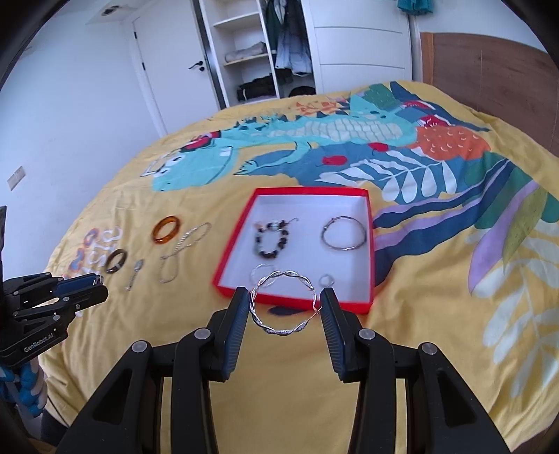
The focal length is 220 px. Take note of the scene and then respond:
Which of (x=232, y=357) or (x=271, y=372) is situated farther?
(x=271, y=372)

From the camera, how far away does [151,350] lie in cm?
6.4

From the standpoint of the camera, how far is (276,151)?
569 millimetres

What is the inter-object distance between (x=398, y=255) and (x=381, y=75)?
1.528 meters

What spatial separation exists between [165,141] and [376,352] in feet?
4.443

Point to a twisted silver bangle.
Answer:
(284,328)

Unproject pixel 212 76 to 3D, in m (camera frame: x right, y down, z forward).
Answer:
(-0.669, -1.504, 1.506)

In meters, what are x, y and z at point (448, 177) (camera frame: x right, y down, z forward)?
(0.356, -0.131, 0.355)

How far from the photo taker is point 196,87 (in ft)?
5.145

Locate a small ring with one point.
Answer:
(326, 279)

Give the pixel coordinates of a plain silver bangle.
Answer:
[344,233]

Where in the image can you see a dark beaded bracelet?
[271, 240]

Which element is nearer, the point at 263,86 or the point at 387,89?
the point at 387,89

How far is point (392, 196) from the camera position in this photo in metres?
0.355

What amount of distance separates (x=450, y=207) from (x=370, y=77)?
1.373 metres

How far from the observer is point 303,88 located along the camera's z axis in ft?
5.296

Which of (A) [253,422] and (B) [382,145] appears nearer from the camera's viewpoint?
(A) [253,422]

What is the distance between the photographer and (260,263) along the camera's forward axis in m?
0.325

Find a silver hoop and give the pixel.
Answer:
(260,272)

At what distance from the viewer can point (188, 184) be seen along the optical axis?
1.779 ft

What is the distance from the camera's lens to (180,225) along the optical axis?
16.83 inches

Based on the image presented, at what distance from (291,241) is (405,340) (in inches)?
8.78
